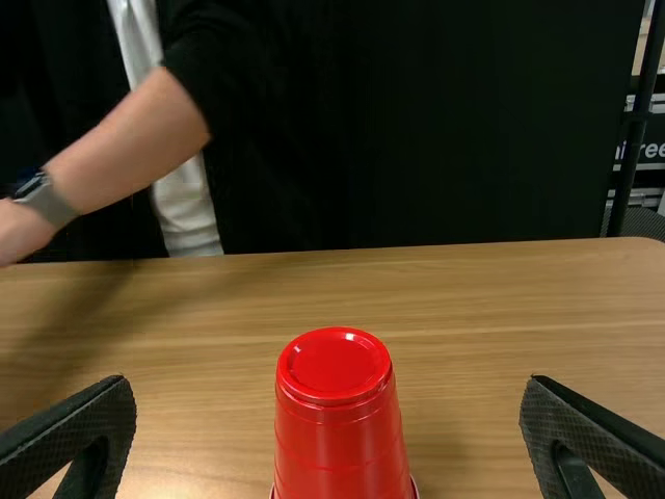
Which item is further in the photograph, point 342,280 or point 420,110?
point 420,110

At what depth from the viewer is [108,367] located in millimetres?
405

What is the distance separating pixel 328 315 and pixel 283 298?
0.073 metres

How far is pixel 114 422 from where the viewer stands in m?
0.087

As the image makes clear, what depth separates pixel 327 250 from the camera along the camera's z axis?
0.709 m

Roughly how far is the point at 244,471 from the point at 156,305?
29.3cm

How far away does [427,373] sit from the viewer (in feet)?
1.200

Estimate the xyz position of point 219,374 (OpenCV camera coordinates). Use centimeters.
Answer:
(-10.1, 11.8, 38.3)

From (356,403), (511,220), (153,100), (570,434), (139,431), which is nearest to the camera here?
(570,434)

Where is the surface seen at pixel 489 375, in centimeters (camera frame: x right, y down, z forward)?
(14.6, 11.1, 35.8)

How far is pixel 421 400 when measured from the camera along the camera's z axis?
13.25 inches

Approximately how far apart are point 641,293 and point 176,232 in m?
0.640

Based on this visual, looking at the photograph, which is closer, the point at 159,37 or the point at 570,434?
the point at 570,434

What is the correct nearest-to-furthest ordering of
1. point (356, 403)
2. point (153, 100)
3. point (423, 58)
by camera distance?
point (356, 403) → point (153, 100) → point (423, 58)

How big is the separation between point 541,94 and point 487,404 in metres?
0.706

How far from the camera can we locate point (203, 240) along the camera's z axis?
2.156 feet

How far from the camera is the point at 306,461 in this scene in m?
0.180

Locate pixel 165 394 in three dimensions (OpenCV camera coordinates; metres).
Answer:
(-0.145, 0.130, 0.364)

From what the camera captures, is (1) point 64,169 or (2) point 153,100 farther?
(2) point 153,100

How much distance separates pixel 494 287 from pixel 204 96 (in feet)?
1.366

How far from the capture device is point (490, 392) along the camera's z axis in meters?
0.339

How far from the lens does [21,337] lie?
46.5 cm

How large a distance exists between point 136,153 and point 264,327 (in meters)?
0.237
